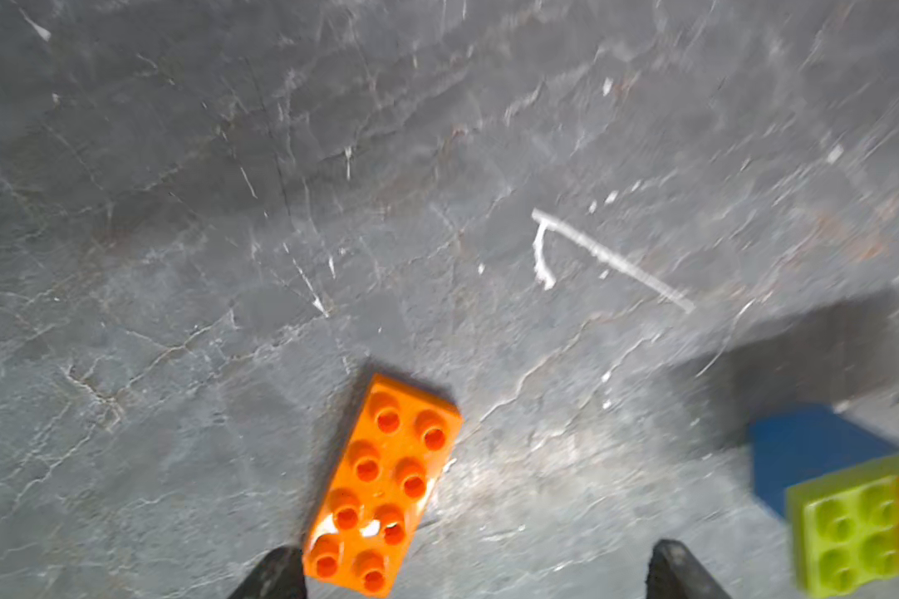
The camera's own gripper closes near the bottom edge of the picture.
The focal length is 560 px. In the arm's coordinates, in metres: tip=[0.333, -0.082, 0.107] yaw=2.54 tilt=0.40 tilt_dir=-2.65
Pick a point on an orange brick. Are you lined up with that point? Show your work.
Orange brick: at (407, 425)
Going straight down, the gripper lands at: (423, 405)
Gap right in the image ≈ -0.005 m
Gap up in the image ≈ -0.006 m
Image right, in the arm's axes = (cos(yaw), sin(yaw)) = (cos(2.54), sin(2.54)) = (-0.824, 0.566)
Image up, in the arm's axes = (-sin(yaw), cos(yaw)) = (-0.566, -0.824)
Move = gap right * image right + gap up * image up = -0.005 * (-0.824, 0.566) + (-0.006) * (-0.566, -0.824) = (0.008, 0.002) m
New position = tip + move = (0.333, -0.082) + (0.008, 0.002) = (0.341, -0.080) m
Length of the move = sqrt(0.008^2 + 0.002^2) = 0.008 m
Lined up (within 0.02 m)? 0.008 < 0.02, so yes
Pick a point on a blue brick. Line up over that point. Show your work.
Blue brick: at (806, 443)
Going straight down, the gripper lands at: (423, 405)
Gap right in the image ≈ 0.137 m
Gap up in the image ≈ -0.021 m
Image right, in the arm's axes = (cos(yaw), sin(yaw)) = (cos(2.54), sin(2.54)) = (-0.824, 0.566)
Image up, in the arm's axes = (-sin(yaw), cos(yaw)) = (-0.566, -0.824)
Move = gap right * image right + gap up * image up = 0.137 * (-0.824, 0.566) + (-0.021) * (-0.566, -0.824) = (-0.101, 0.095) m
New position = tip + move = (0.333, -0.082) + (-0.101, 0.095) = (0.232, 0.013) m
Length of the move = sqrt((-0.101)^2 + 0.095^2) = 0.139 m
Lined up already (within 0.02 m)? 0.139 >= 0.02, so no
